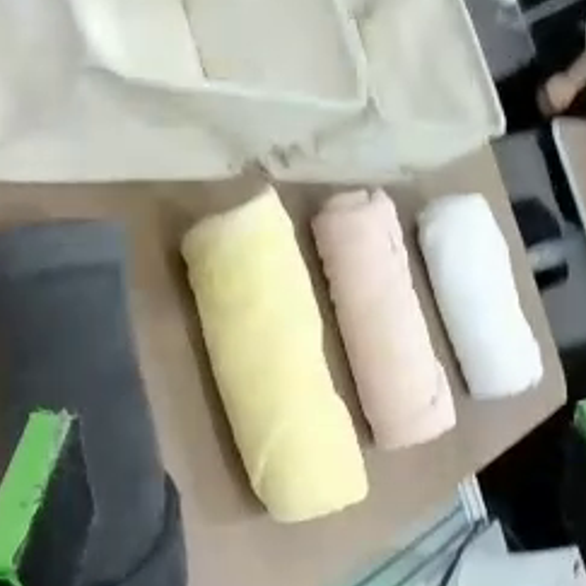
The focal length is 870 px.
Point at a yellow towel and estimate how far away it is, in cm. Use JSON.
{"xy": [271, 355], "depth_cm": 56.1}
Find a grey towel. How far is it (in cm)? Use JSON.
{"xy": [78, 391], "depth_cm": 40.1}
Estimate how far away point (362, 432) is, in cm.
71.6
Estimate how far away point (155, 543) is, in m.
0.403
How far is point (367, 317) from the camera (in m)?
0.707
